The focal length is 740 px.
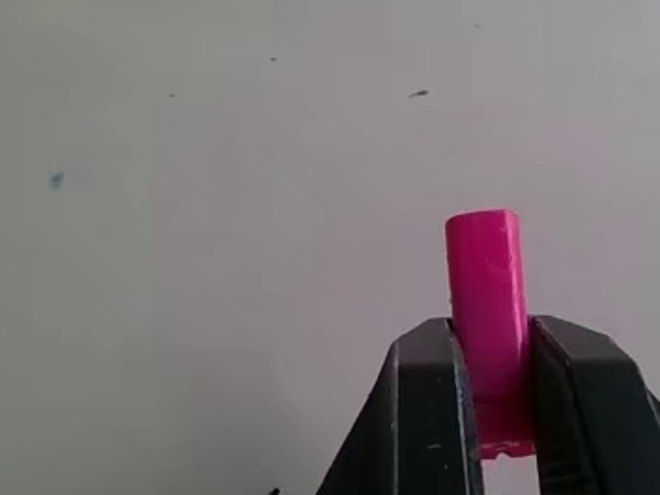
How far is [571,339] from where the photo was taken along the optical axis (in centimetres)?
8.3

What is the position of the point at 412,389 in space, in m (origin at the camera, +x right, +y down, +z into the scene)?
(0.008, 0.014, 0.073)

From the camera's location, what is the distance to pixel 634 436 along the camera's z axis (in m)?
0.06

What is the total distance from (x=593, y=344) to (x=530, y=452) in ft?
0.06

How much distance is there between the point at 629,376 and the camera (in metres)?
0.07

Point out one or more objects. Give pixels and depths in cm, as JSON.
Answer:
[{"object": "cap", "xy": [488, 312], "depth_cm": 9.1}]

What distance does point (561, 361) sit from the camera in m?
0.08

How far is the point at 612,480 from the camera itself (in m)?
0.06

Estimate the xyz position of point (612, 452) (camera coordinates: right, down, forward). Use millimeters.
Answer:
(25, 18, 63)

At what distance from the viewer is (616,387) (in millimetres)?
70

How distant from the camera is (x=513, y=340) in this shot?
90mm

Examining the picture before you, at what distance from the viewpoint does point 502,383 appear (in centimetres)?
8.8
